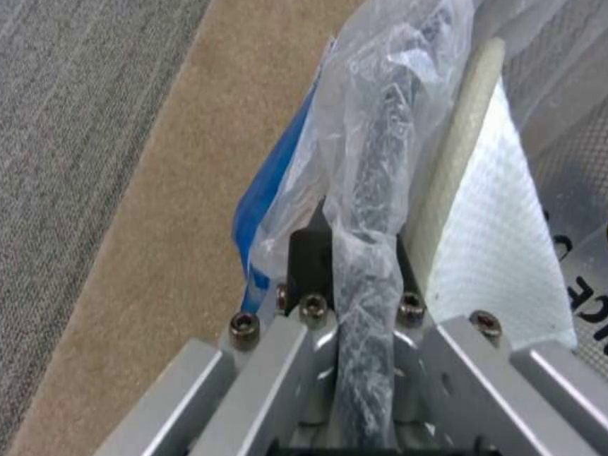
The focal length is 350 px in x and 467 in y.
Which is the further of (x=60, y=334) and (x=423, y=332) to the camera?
(x=60, y=334)

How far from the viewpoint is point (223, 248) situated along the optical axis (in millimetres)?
394

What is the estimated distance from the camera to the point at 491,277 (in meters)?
0.13

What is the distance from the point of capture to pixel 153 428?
6.5cm

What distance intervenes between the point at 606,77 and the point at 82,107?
53.0cm

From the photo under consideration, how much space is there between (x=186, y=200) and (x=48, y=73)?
0.26 metres

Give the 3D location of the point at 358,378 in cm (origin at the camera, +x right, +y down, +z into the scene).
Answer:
(1.5, 3.1, 9.4)

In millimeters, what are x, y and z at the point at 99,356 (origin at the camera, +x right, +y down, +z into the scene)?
(-209, 99, 356)

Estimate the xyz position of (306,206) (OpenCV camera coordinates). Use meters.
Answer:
(0.001, -0.007, 0.141)

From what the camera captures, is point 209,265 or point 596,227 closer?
point 596,227

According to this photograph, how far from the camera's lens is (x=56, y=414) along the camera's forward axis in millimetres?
339

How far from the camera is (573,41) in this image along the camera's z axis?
15.1cm

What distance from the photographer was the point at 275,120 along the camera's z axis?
0.45m

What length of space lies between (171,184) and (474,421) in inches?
15.85

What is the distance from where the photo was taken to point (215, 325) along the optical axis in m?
0.37

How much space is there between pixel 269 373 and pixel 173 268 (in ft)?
1.11

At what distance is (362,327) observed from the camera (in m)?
0.10

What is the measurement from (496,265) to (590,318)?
12.6cm

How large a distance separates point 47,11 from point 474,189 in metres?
0.63

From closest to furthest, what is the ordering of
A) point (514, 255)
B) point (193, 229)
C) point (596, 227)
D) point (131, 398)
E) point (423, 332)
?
point (423, 332), point (514, 255), point (596, 227), point (131, 398), point (193, 229)

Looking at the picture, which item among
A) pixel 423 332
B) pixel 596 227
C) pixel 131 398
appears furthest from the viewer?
pixel 131 398

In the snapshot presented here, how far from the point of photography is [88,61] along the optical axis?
48.1 cm

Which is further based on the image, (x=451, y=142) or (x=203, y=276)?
(x=203, y=276)
